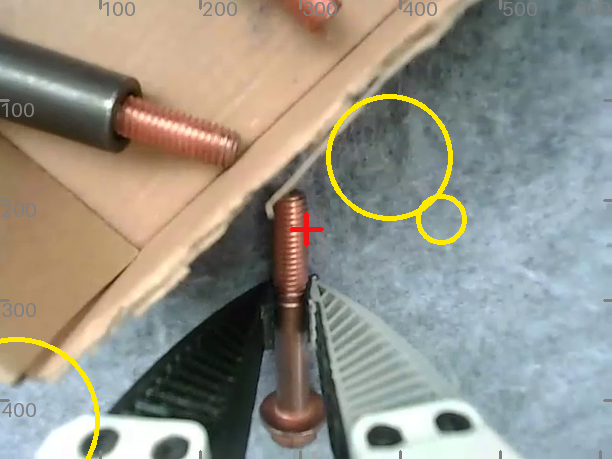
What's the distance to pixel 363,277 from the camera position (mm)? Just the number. 124
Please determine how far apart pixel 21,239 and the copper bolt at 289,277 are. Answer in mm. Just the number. 61
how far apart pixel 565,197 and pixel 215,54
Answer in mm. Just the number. 96
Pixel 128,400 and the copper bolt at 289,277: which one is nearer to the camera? pixel 128,400
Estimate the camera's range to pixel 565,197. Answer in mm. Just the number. 113
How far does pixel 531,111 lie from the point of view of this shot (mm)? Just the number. 106
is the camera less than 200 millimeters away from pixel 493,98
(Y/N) Y
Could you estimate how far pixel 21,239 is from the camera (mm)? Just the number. 92
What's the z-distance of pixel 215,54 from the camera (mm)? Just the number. 104
